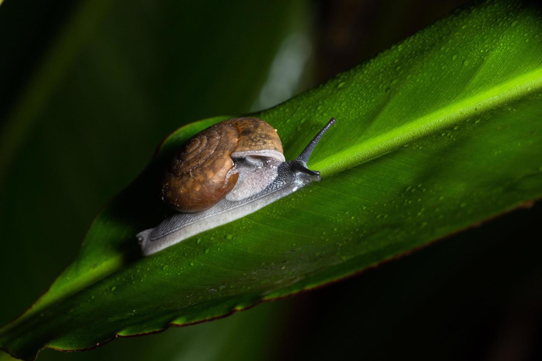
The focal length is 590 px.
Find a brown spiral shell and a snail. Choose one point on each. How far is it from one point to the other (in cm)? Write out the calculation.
Brown spiral shell: pixel (212, 163), depth ≈ 9.7 cm
Snail: pixel (226, 179), depth ≈ 9.9 cm
Difference across the image ≈ 0.3 cm
Depth difference = 9.9 − 9.7 = 0.2 cm
Distance = √(difference across the image² + depth difference²) = √(0.3² + 0.2²) = 0.4 cm
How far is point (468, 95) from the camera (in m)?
0.09
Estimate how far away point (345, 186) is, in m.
0.09
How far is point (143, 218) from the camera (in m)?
0.10
